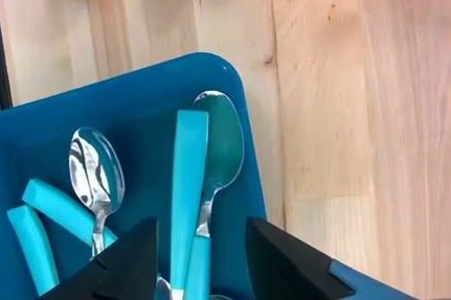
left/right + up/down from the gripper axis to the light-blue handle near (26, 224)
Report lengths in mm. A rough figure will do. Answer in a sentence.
The in-plane displacement from the gripper axis to the light-blue handle near (26, 224) amounts to 114 mm to the left and 57 mm down.
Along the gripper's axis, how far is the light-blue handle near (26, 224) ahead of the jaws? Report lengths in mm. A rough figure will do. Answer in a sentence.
The light-blue handle near (26, 224) is 112 mm ahead.
